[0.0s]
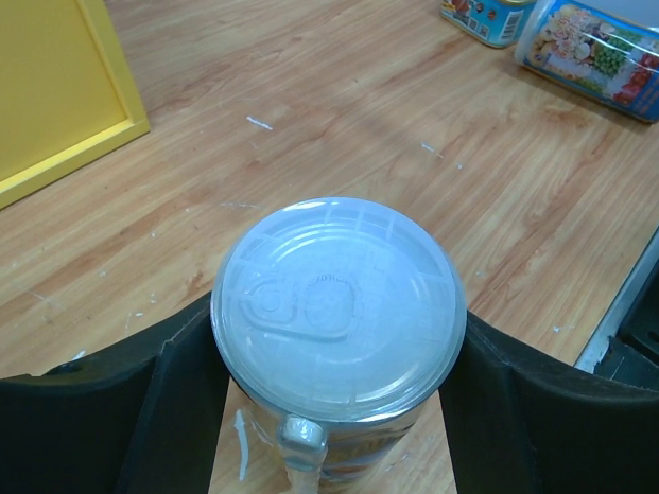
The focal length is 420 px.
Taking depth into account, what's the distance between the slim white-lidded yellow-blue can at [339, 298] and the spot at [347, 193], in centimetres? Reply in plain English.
About 22 centimeters apart.
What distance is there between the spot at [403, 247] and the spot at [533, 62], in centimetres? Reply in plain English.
Approximately 38 centimeters.
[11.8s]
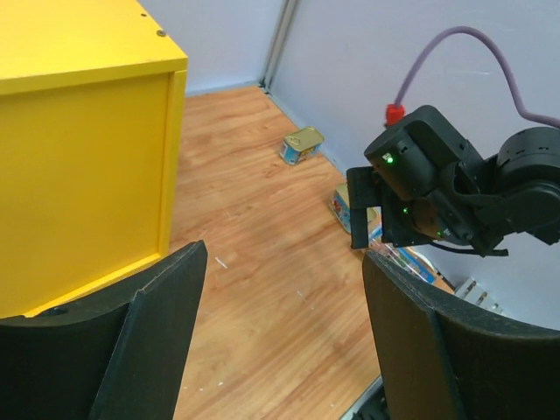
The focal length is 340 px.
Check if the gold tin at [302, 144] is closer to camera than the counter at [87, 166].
No.
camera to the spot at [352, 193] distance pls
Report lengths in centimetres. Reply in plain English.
Close to 42 centimeters.
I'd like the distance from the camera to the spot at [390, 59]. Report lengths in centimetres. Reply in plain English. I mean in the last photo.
Roughly 70 centimeters.
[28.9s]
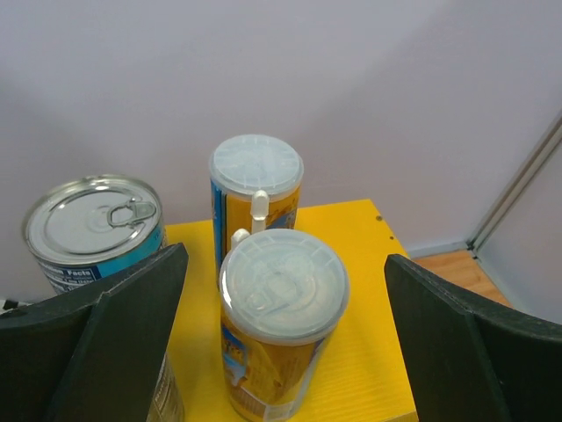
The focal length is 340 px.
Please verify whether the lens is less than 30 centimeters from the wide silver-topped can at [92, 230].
Yes.
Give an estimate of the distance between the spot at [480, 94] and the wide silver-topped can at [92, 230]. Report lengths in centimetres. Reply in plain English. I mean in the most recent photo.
They're about 63 centimeters apart.
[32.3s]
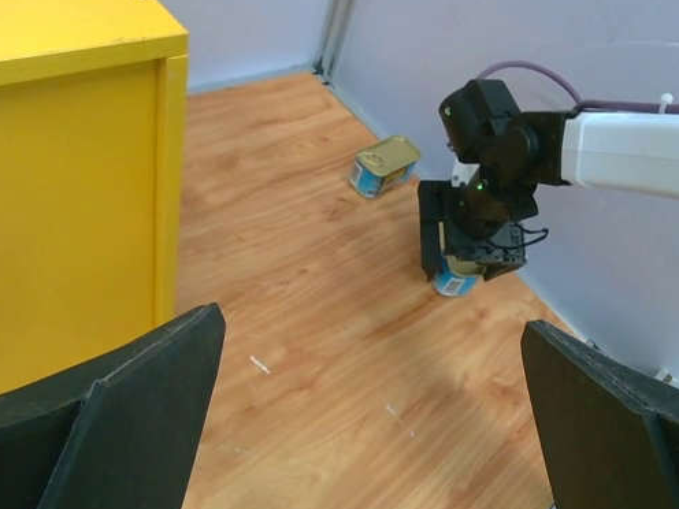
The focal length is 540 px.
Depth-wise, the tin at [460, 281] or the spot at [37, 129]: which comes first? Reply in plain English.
The closer one is the spot at [37, 129].
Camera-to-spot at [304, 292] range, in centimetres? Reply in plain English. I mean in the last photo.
Somewhere near 62 centimeters.
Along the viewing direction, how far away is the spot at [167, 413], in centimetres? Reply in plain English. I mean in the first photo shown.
Its depth is about 9 centimeters.
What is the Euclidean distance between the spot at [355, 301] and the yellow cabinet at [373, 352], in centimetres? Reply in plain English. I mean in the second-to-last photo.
Straight line: 5 centimeters.
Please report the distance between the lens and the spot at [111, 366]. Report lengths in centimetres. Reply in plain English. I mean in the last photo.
The camera is 10 centimeters from the spot at [111, 366].
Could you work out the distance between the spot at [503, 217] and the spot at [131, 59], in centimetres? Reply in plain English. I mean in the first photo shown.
36 centimeters or so.
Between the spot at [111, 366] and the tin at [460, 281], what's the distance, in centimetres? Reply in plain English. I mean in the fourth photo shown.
Roughly 57 centimeters.
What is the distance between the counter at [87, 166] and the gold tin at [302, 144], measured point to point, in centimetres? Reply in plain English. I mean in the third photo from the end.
roughly 50 centimeters
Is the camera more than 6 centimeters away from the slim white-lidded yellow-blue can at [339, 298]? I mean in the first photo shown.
Yes.
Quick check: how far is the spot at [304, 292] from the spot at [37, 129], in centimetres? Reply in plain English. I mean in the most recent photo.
They're about 39 centimeters apart.
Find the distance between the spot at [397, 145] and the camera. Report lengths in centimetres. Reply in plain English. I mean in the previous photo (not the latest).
It's 62 centimeters away.
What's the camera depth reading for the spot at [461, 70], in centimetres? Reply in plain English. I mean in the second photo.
61 centimeters, roughly.
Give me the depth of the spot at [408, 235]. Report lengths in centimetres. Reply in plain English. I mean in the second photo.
Close to 41 centimeters.
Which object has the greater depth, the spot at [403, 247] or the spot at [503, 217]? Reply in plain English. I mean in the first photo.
It's the spot at [503, 217].
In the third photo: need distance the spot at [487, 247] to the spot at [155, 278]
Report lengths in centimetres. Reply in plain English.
Roughly 98 centimeters.
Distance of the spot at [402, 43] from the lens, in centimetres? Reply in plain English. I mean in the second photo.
I'd estimate 67 centimeters.
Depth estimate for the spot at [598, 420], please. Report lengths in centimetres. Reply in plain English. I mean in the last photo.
Depth: 10 centimeters.
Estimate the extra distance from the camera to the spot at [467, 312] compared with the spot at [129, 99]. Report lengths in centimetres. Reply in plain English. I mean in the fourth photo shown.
38 centimeters, approximately.
